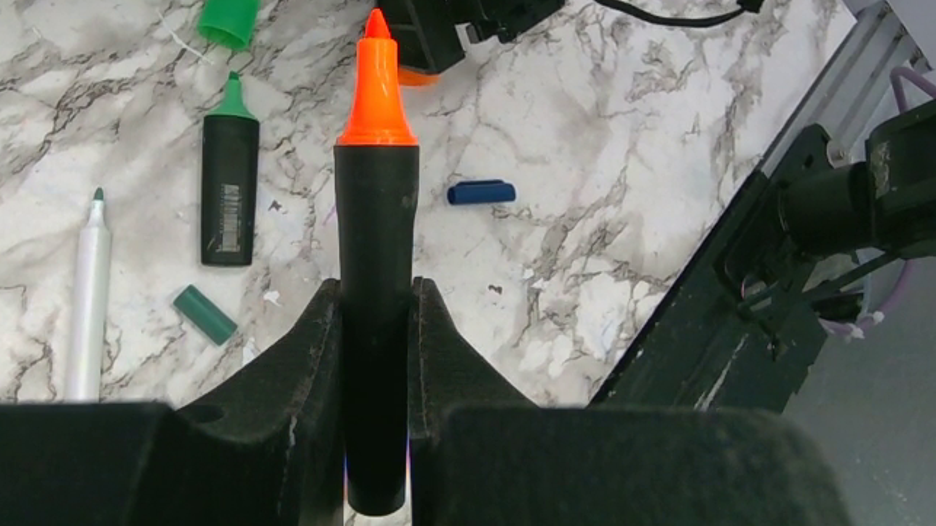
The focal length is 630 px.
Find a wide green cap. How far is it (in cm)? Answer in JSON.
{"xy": [232, 2], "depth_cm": 32.5}
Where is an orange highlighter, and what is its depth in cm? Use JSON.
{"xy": [377, 146], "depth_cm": 11.5}
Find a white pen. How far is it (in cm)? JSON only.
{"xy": [82, 381], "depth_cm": 26.4}
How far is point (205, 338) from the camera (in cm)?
29.7
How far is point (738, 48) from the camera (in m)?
0.529
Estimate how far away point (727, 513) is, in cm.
3.1
